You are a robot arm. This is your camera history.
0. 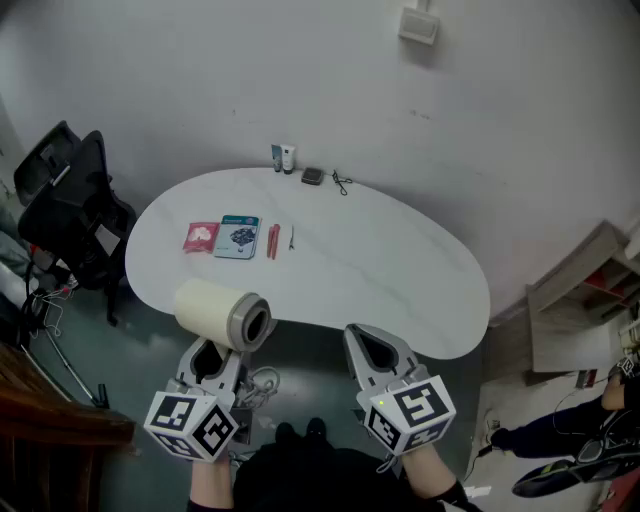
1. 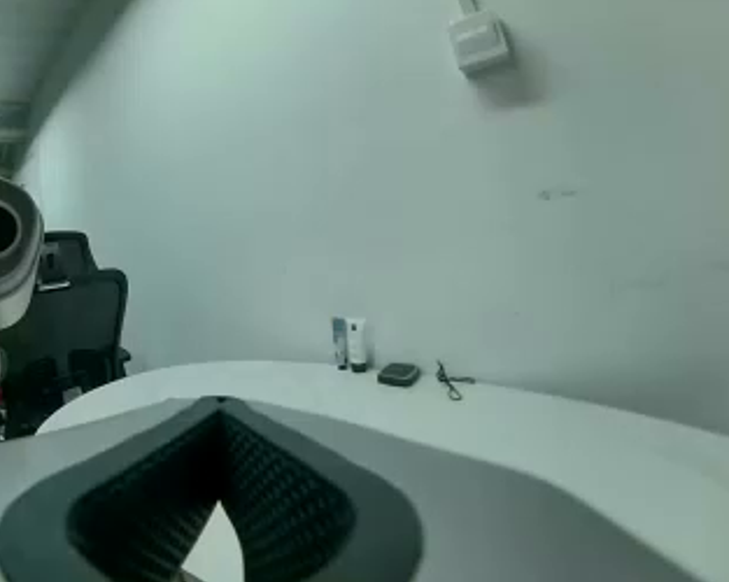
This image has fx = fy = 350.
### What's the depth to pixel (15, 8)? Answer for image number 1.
37.0 inches.

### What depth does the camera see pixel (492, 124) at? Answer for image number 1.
23.1 inches.

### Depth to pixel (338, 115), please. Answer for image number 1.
27.8 inches.

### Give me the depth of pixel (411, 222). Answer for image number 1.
27.2 inches.

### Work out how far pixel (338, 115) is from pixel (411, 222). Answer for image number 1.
10.7 inches.

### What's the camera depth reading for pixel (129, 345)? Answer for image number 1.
54.7 inches.

